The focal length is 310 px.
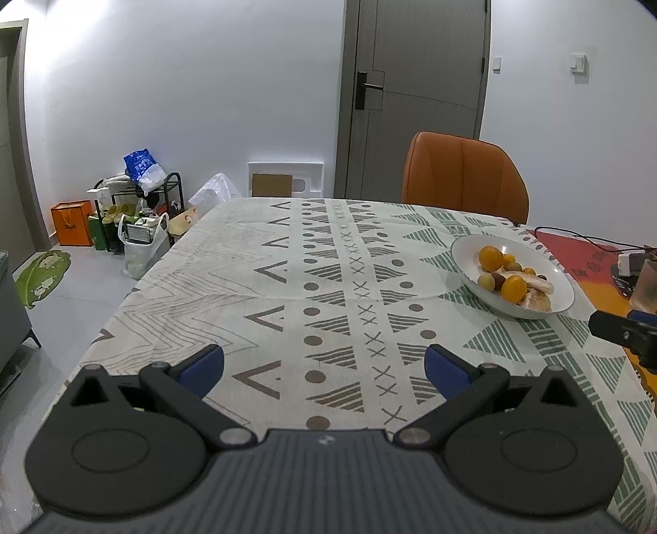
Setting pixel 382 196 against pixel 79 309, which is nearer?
pixel 79 309

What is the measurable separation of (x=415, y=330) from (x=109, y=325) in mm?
353

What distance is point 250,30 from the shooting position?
4.276ft

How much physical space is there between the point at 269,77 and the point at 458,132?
1183 mm

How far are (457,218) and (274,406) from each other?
560mm

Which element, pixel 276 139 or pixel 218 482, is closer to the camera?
pixel 218 482

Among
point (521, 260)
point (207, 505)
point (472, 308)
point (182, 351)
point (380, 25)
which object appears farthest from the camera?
point (380, 25)

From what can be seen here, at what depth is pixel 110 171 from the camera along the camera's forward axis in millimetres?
1704

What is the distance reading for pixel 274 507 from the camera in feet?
0.130

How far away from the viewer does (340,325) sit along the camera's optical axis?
328 mm

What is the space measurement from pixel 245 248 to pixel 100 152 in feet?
6.814

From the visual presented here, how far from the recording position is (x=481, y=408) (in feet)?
0.228

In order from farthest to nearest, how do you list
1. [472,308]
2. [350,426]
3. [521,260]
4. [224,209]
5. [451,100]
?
1. [451,100]
2. [224,209]
3. [521,260]
4. [472,308]
5. [350,426]

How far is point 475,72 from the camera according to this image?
4.627 feet

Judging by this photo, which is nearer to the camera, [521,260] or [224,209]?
[521,260]

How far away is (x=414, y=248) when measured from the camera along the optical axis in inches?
18.90

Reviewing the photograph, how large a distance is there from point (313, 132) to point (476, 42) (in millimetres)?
1220

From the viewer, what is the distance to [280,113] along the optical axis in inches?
62.96

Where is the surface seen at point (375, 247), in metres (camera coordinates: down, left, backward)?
(-0.042, -0.076, -0.464)

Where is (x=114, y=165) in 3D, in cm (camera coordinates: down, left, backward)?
(-77.5, 150.2, -168.4)

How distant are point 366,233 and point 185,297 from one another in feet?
1.009

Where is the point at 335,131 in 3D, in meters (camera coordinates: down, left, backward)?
(-0.840, -0.054, -1.660)

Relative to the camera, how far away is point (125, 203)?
5.794 ft
